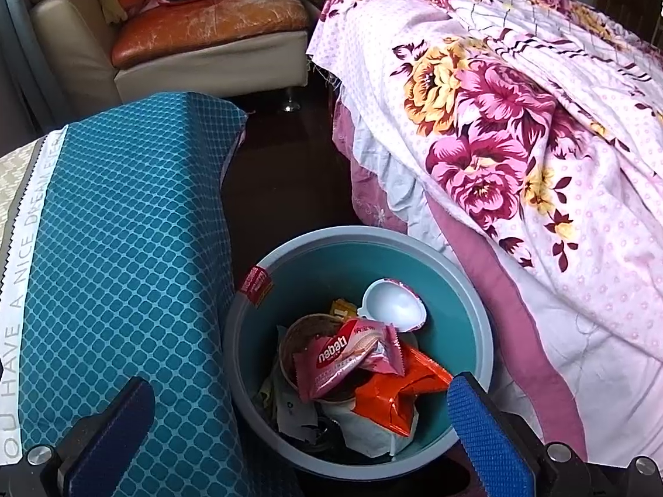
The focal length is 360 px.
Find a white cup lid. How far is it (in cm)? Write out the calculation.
Location: (392, 304)
Edges: (365, 292), (427, 318)
Span in pixels = √((427 - 365)² + (318 - 292)²) = 67 px
Real span ≈ 7.4 cm
Depth = focal length · real span / span in pixels = 360 · 7.4 / 67 = 39.8 cm
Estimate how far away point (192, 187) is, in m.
0.326
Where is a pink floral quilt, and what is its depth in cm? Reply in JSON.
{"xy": [569, 147], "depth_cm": 23.7}
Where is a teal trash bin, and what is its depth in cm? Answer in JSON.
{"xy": [471, 304], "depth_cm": 30.2}
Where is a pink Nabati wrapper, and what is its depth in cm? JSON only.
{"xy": [337, 358], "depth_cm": 34.5}
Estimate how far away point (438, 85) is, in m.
0.344
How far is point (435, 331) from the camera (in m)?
0.373
